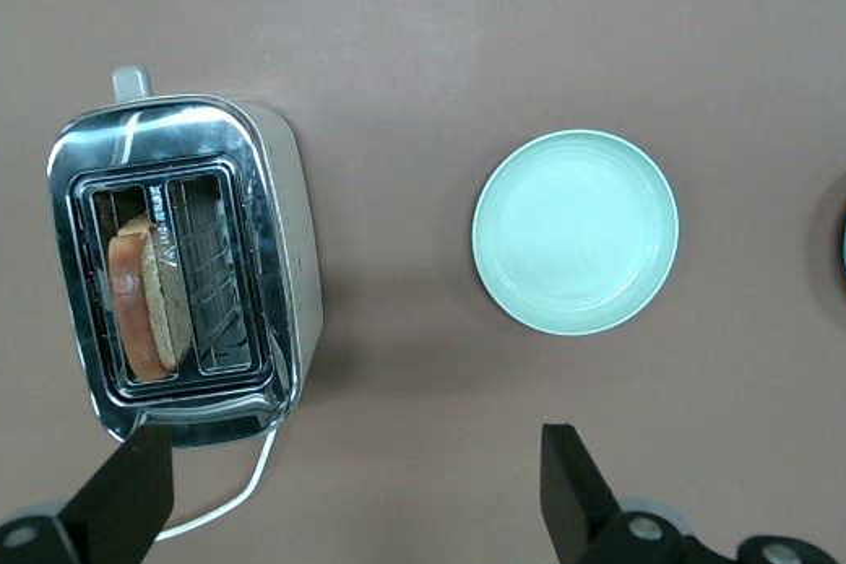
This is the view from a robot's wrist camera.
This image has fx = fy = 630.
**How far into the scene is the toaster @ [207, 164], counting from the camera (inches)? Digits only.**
16.7

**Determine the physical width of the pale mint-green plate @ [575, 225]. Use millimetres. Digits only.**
196

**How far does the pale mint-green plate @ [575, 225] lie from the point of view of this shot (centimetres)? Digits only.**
61.2

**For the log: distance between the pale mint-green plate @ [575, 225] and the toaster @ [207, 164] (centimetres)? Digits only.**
35.9

